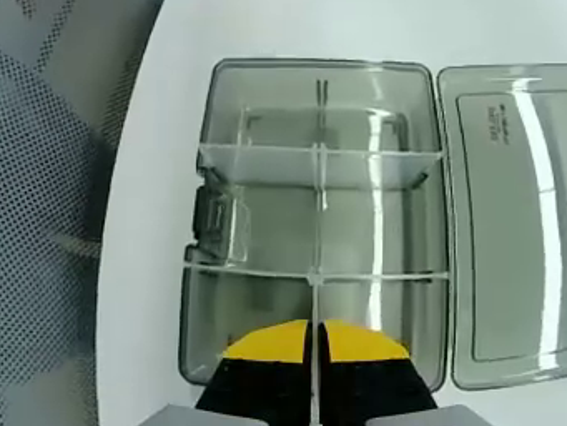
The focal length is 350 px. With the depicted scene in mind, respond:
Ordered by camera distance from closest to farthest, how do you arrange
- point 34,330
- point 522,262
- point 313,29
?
point 522,262
point 34,330
point 313,29

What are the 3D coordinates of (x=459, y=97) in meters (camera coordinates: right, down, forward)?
(0.096, -0.061, 0.166)

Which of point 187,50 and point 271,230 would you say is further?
point 187,50

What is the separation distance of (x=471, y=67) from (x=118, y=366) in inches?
10.79

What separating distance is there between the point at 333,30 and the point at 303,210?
0.135 metres

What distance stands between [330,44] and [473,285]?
0.182 m

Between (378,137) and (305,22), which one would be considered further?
(305,22)

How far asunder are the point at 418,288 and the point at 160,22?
0.890 feet

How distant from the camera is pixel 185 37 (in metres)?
0.239

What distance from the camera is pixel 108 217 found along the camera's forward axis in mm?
212

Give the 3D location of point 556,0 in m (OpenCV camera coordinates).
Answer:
(0.272, -0.200, 0.220)

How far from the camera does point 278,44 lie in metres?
0.229

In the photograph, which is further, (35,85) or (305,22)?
(305,22)

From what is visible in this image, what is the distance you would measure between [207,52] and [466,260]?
0.217 m

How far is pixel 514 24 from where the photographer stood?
0.217 meters

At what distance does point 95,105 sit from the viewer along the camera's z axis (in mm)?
229

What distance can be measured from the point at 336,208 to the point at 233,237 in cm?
6.0

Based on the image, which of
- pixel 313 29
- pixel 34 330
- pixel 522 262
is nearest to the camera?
pixel 522 262

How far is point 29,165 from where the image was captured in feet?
0.620

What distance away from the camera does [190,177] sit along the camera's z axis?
0.212 m

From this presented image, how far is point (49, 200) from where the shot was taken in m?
0.202

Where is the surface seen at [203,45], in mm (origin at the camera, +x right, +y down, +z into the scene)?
(-61, -122, 235)

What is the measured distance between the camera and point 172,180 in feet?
0.699
